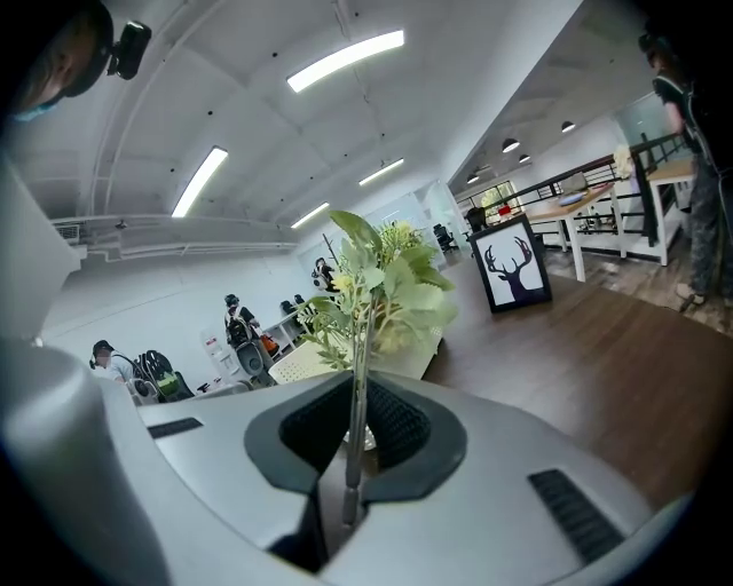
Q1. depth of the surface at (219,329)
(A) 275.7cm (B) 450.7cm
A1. (A) 275.7cm

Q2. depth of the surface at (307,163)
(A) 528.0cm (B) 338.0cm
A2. (B) 338.0cm

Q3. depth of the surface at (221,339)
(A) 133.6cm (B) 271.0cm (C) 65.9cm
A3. (B) 271.0cm

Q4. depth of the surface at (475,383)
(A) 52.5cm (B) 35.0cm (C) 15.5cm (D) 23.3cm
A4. (D) 23.3cm

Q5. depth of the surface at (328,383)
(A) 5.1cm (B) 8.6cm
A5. (B) 8.6cm

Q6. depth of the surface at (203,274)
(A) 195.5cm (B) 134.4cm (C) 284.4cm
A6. (C) 284.4cm

